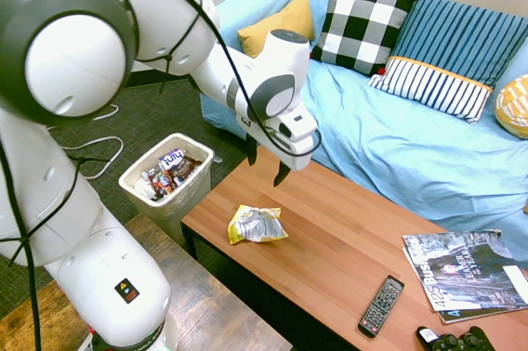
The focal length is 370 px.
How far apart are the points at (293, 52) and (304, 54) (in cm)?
2.8
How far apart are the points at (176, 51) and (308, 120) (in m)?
0.376
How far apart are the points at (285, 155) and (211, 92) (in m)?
0.212
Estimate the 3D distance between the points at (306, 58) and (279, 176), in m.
0.276
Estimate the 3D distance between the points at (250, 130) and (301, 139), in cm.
14.8
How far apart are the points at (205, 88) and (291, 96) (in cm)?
15.1
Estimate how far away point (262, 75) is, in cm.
58.6
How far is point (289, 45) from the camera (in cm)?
60.7
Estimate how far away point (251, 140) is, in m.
0.844
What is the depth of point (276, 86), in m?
0.590
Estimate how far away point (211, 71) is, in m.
0.624
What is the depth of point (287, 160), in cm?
75.2
